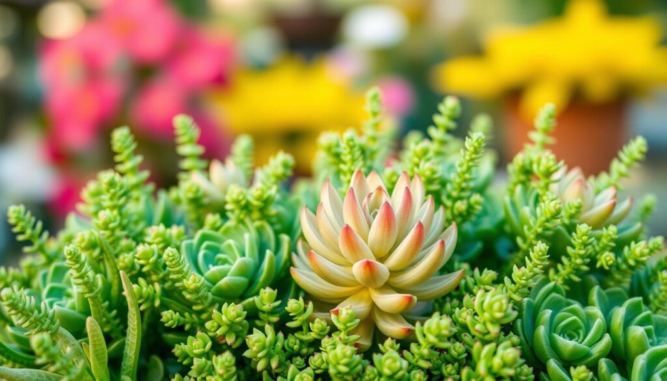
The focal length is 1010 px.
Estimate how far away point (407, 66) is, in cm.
153.4
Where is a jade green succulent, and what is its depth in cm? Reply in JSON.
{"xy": [561, 329], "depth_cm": 44.5}
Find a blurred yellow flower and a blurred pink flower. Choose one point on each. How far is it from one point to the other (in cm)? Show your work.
Blurred yellow flower: pixel (288, 107), depth ~ 109.2 cm
Blurred pink flower: pixel (82, 111), depth ~ 91.6 cm
Gap in the image plane ~ 18.0 cm
Depth gap = 109.2 - 91.6 = 17.6 cm
Straight-line distance = sqrt(gap in the image plane**2 + depth gap**2) = sqrt(18.0**2 + 17.6**2) = 25.2 cm
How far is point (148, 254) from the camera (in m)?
0.436
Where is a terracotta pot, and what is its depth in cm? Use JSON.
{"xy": [574, 133], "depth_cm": 96.4}
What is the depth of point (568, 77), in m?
0.941
